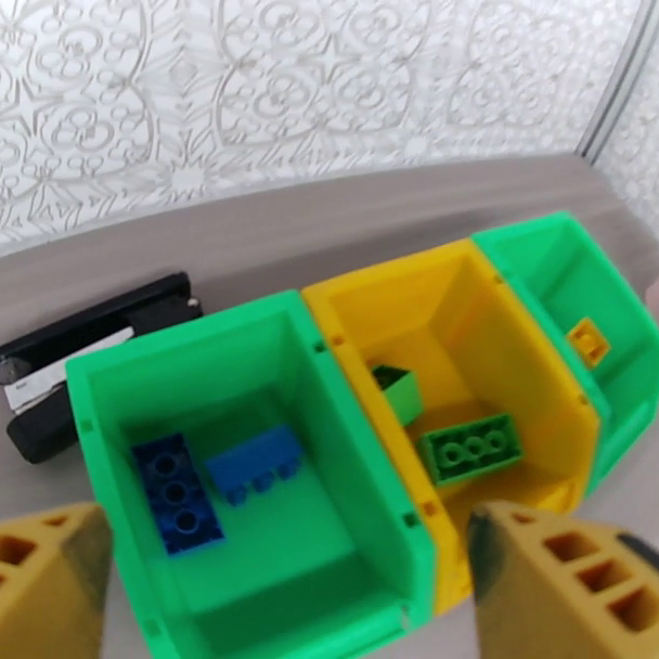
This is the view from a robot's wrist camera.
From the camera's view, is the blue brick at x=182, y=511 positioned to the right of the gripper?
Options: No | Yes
No

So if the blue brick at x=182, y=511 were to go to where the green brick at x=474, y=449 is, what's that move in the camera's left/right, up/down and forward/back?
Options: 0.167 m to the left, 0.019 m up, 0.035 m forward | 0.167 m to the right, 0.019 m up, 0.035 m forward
0.167 m to the right, 0.019 m up, 0.035 m forward

